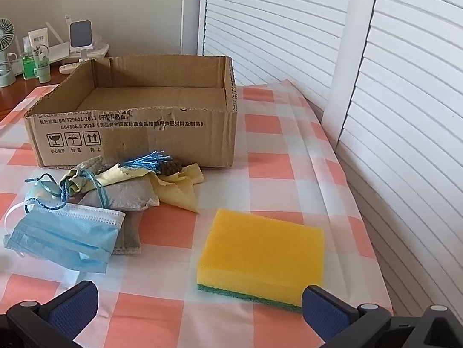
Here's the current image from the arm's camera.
width of the yellow sponge near [260, 259] (centimetres):
9.7
nearer item, the yellow sponge near [260, 259] vs the cardboard box near [142, 115]:
yellow sponge
the blue face mask near [75, 236] → the yellow sponge near [260, 259] length (centimetres):
15.0
the grey pouch near [130, 195] camera depth (centimetres):
28.2
